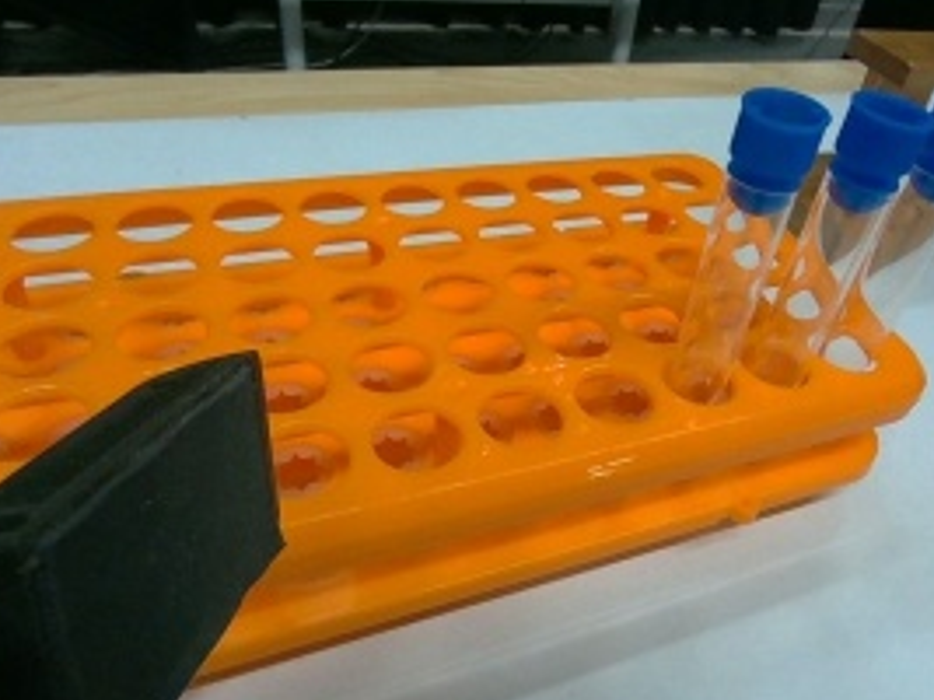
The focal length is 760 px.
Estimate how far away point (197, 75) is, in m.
0.413
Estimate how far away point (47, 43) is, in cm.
170.4
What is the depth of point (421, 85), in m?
0.446
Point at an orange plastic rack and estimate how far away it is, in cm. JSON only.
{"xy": [453, 299], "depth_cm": 19.4}
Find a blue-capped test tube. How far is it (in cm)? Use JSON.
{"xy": [781, 124], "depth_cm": 13.2}
